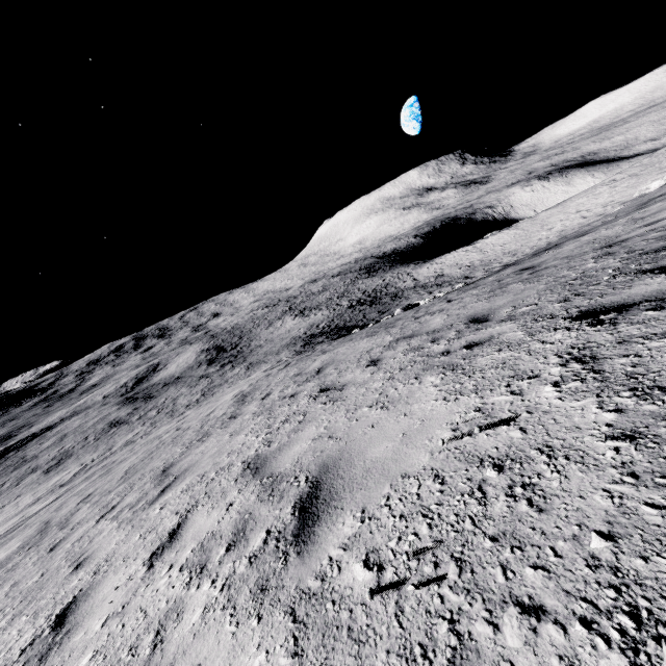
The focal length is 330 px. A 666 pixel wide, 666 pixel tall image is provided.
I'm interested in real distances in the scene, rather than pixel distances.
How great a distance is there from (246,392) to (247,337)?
57714 millimetres

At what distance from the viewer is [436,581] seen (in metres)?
1.40

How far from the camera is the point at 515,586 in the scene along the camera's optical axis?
1210 mm

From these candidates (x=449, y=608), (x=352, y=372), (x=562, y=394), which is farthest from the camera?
(x=352, y=372)

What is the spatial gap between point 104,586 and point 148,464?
6.36m

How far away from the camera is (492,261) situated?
39844 millimetres

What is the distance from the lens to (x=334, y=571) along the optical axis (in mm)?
1763

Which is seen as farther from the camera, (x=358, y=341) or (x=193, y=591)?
(x=358, y=341)

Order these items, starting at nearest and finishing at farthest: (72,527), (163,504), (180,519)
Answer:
(180,519) → (163,504) → (72,527)

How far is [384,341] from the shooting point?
782 centimetres

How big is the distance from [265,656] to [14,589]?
20.5 ft

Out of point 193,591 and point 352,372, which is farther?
point 352,372

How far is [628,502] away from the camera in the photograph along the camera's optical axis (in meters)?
1.28

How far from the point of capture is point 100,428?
42406mm

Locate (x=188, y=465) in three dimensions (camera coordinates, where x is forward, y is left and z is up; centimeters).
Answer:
(626, 271, -249)

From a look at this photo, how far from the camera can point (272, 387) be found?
10.2 metres

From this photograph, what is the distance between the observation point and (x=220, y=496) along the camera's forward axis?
3822mm

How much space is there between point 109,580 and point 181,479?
7.32ft

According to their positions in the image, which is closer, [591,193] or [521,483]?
[521,483]

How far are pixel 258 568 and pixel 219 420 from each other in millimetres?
7969

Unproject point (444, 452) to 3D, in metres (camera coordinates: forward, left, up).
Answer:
(2.26, -0.76, -0.81)

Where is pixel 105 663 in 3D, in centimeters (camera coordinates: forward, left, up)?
(217, 148, -215)

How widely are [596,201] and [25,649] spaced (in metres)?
48.7
